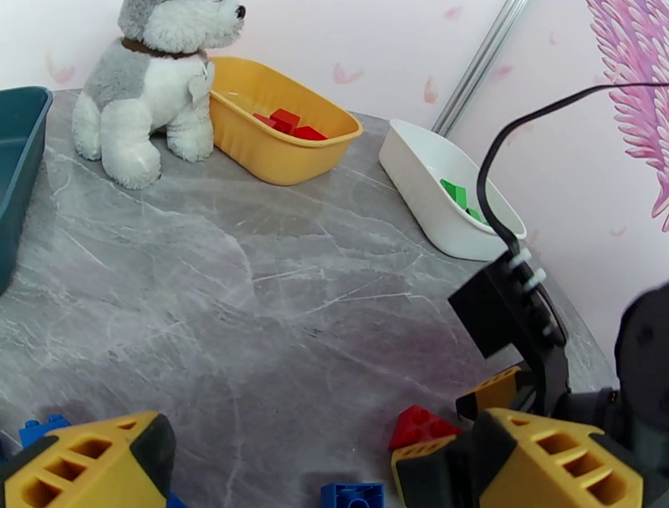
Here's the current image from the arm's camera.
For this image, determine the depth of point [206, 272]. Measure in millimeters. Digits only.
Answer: 255
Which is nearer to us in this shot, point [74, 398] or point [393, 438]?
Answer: point [74, 398]
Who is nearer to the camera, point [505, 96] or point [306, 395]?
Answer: point [306, 395]
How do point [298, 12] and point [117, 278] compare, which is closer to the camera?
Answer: point [117, 278]
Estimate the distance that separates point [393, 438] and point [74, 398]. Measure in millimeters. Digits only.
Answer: 208
